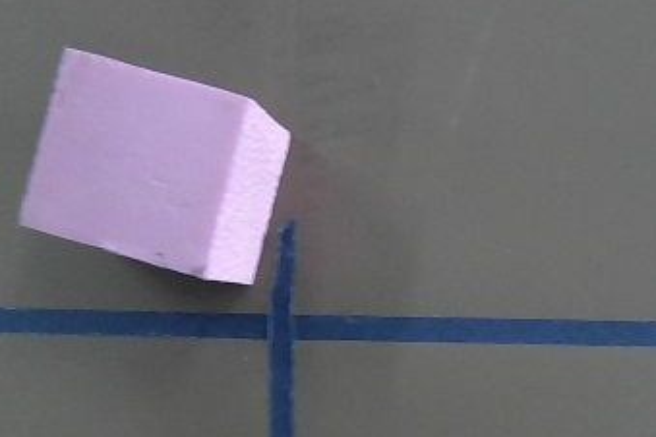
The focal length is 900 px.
What width must the gripper clear to close on the pink-lilac block at x=157, y=171 in cm? Tell me briefly.
7.9 centimeters, roughly.
What's the depth to the pink-lilac block at x=157, y=171 in cm? Tell me briefly.
28.3 centimeters.
